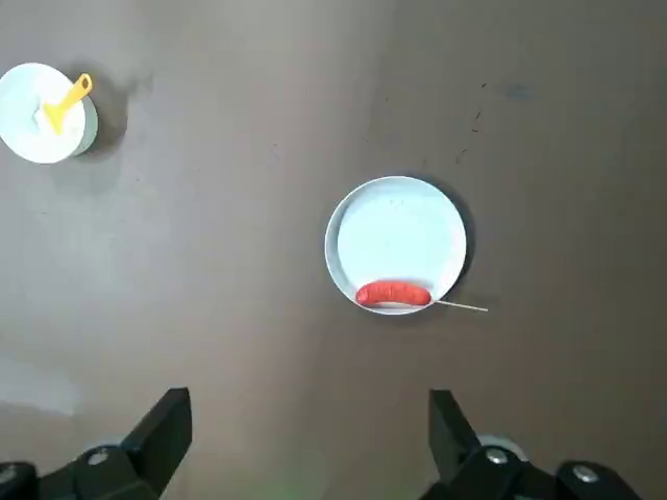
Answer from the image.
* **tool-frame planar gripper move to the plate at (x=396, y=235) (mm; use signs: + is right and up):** (89, 31)
